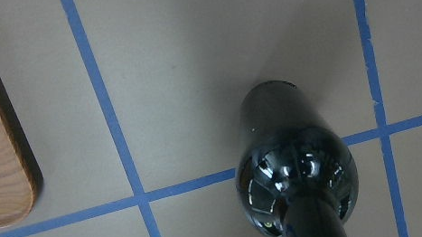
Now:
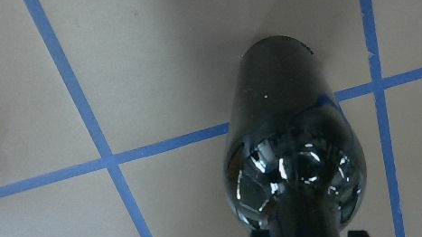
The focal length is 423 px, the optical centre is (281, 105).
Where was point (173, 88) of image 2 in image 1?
[201, 132]
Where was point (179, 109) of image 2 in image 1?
[205, 151]
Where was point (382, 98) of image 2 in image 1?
[388, 142]
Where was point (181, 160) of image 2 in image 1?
[205, 199]
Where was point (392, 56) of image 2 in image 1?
[395, 105]
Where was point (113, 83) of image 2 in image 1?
[149, 127]
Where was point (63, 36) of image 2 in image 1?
[111, 86]
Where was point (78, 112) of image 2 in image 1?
[117, 153]
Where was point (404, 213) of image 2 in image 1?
out of view
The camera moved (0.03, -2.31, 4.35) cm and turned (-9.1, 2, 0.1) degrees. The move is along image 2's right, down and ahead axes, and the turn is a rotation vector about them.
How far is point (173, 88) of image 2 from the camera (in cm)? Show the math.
Match in image 1: (201, 132)
Lens distortion: small
With the camera's turn undone = (201, 132) rotated by (9.1, -2, -0.1) degrees = (185, 65)
Shift in y = 65 - 88 = -23 px
Pixels from centre = 65 - 105 = -40 px
Depth = (focal length * move down - pixels from centre * move ahead) / shift = (423 * (-2.31) - (-40) * 4.35) / (-23) = (-977.13 - (-174)) / (-23) = -803.13 / (-23) = 34.9 cm
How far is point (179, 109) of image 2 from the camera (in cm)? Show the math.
Match in image 1: (205, 151)
Lens distortion: small
With the camera's turn undone = (205, 151) rotated by (9.1, -2, -0.1) degrees = (190, 84)
Shift in y = 84 - 109 = -25 px
Pixels from centre = 84 - 105 = -21 px
Depth = (focal length * move down - pixels from centre * move ahead) / shift = (423 * (-2.31) - (-21) * 4.35) / (-25) = (-977.13 - (-91.35)) / (-25) = -885.78 / (-25) = 35.4 cm
